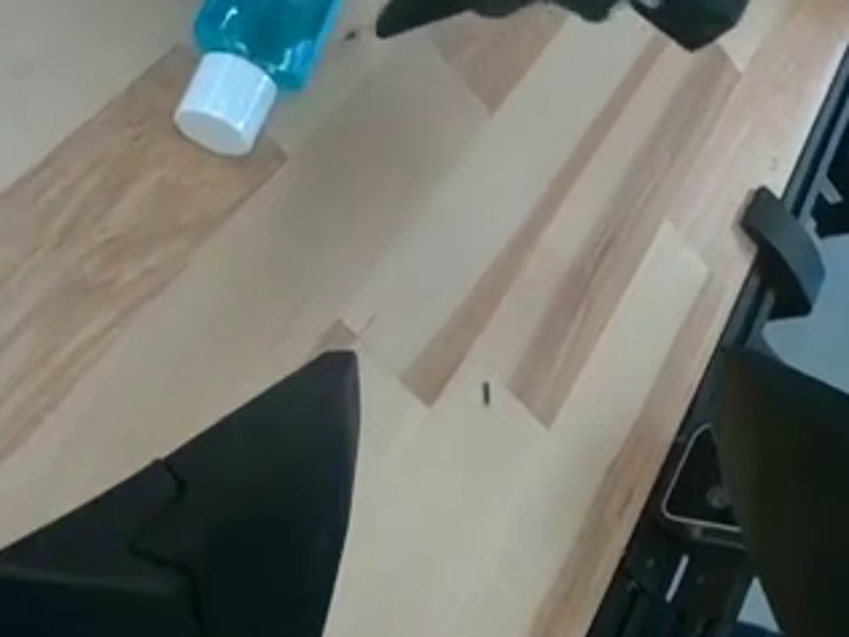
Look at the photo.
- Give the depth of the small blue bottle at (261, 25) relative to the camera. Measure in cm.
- Around 25.0cm
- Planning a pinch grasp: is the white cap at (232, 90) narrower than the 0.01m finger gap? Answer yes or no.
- No
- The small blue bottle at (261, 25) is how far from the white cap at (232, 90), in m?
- Around 0.024m
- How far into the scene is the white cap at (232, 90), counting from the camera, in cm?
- Around 23.8cm
